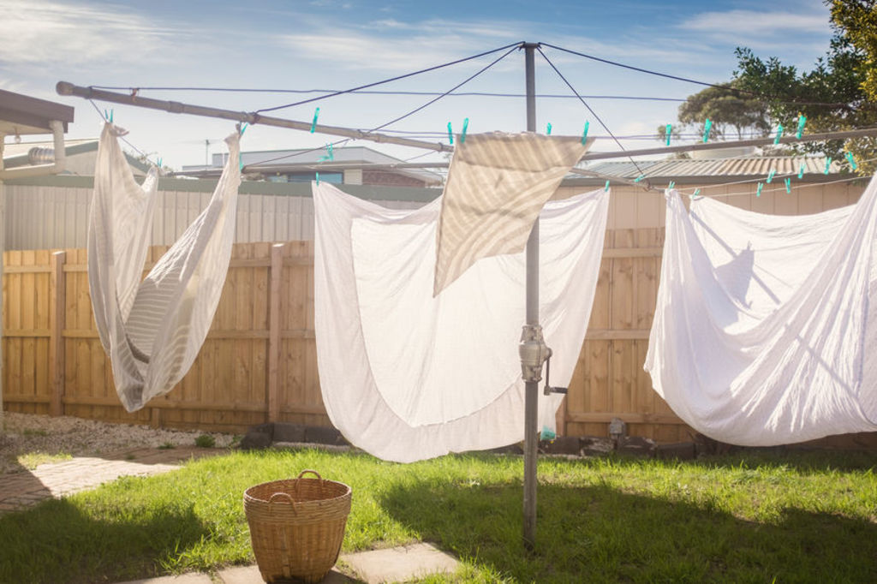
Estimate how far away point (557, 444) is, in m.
5.51
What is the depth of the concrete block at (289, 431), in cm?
601.6
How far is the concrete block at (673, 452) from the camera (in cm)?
516.4
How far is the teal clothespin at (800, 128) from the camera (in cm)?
356.6
